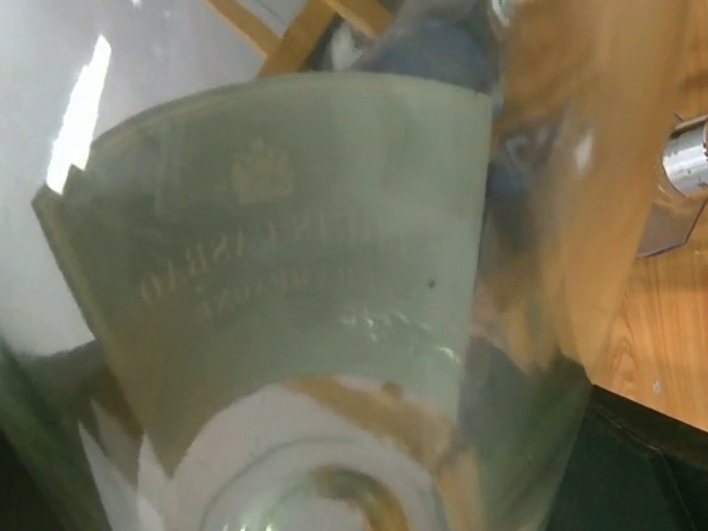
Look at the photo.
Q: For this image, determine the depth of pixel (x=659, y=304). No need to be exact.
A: 39 cm
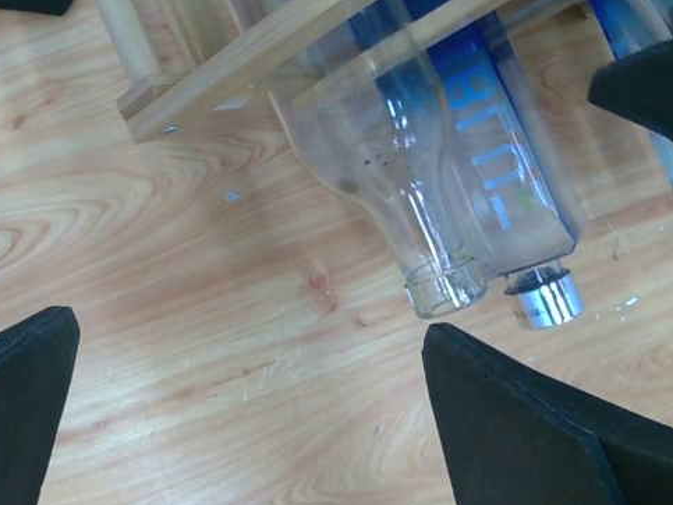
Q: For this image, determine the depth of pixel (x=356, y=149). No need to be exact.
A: 23 cm
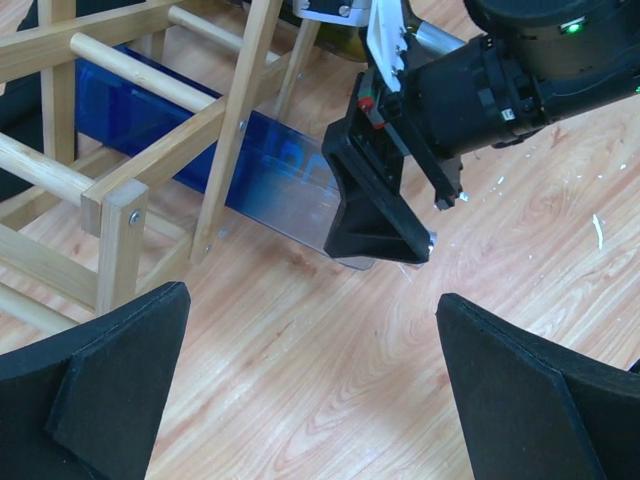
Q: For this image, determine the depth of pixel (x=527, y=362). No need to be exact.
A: 9 cm
